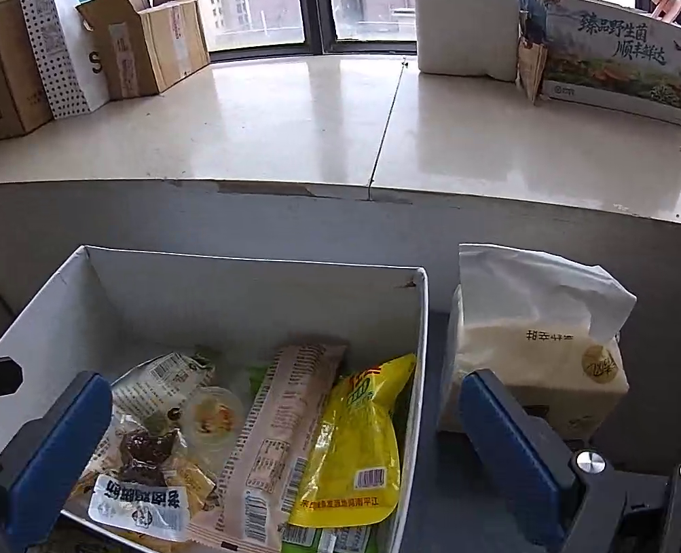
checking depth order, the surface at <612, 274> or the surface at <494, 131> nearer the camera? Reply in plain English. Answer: Weighing the surface at <612, 274> against the surface at <494, 131> for camera distance, the nearer is the surface at <612, 274>.
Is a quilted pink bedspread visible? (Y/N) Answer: N
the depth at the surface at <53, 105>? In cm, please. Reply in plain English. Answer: The distance between the lens and the surface at <53, 105> is 62.2 centimeters.
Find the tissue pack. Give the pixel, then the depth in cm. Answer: <534, 363>, 25.7 centimeters
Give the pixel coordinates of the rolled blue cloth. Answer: There isn't a rolled blue cloth in this view.
